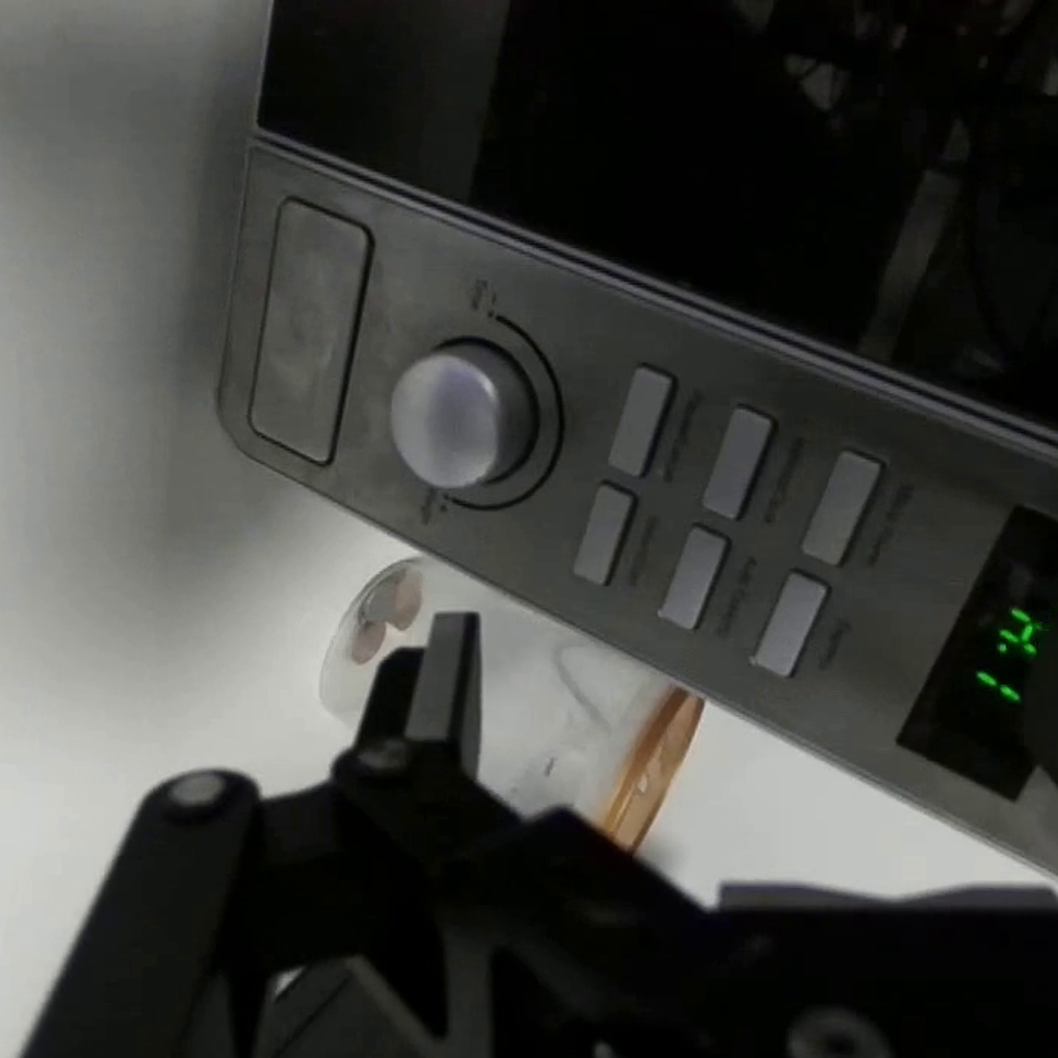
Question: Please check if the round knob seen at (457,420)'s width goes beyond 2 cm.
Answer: yes

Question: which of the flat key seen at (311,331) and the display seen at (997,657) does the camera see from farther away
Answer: the flat key

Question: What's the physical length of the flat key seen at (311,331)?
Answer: 5.8 cm

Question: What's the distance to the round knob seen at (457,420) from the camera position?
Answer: 23.7 cm

